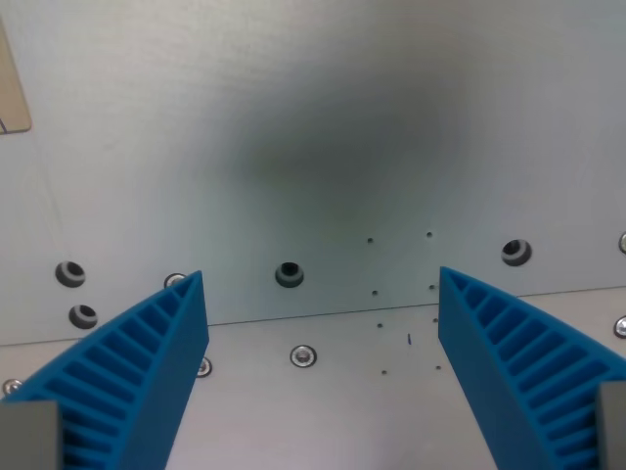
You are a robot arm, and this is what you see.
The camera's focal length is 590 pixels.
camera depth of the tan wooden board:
338 mm
